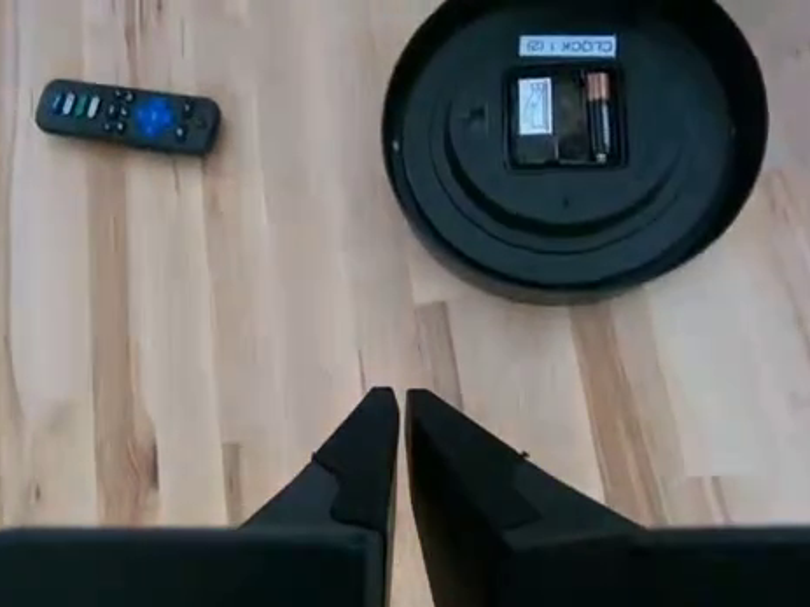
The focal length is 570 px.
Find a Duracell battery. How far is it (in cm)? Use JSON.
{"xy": [599, 84], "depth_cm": 31.6}
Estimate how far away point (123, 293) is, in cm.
39.1
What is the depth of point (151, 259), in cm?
39.3
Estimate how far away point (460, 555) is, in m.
0.071
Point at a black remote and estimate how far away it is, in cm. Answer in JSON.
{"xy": [151, 121], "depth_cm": 39.8}
